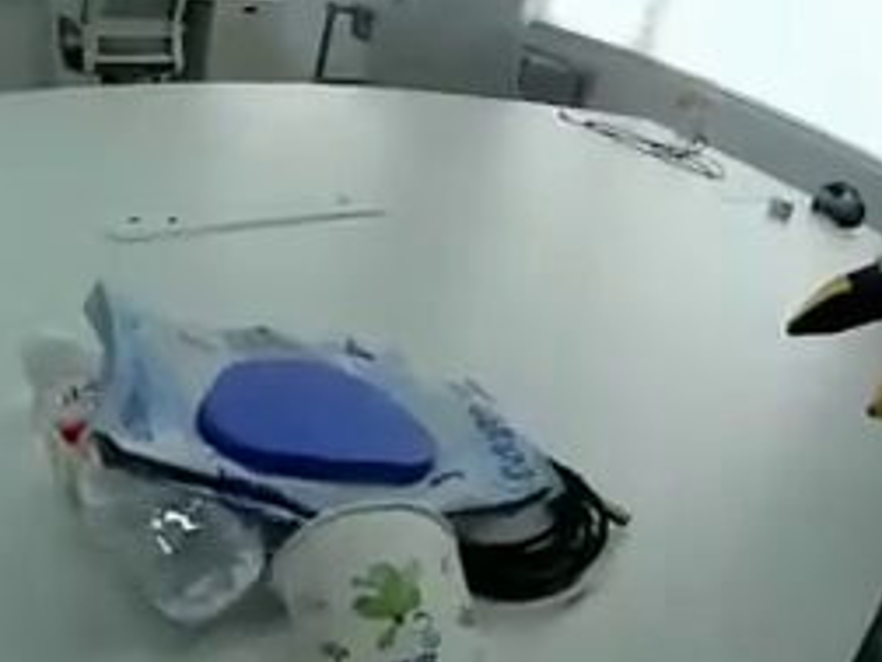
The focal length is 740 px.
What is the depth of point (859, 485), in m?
0.498
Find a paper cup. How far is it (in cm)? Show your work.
Location: (372, 590)
Edge pixels: (308, 661), (470, 607)
Apparent size = sqrt((470 - 308)^2 + (661 - 607)^2) = 171 px
Physical size ≈ 5.9 cm
Depth = focal length * physical size / apparent size = 740 * 5.9 / 171 = 25.5 cm
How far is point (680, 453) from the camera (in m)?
0.474
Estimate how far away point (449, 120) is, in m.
1.240
